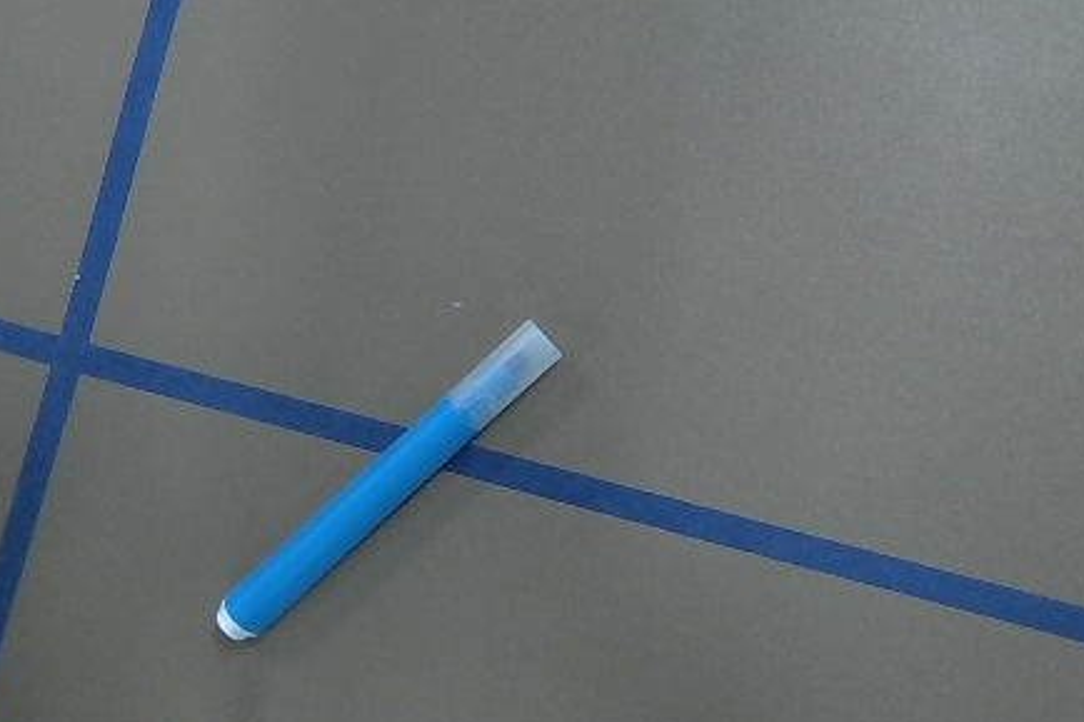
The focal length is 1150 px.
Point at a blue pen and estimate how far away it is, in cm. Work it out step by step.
Location: (383, 490)
Edge pixels: (224, 632), (546, 337)
Span in the image = √((546 − 224)² + (632 − 337)²) = 437 px
Actual span ≈ 13.2 cm
Depth = focal length × actual span ÷ span in the image = 1150 × 13.2 ÷ 437 = 34.7 cm
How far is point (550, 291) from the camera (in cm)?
36.3
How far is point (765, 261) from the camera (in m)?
0.359
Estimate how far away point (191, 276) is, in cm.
37.2
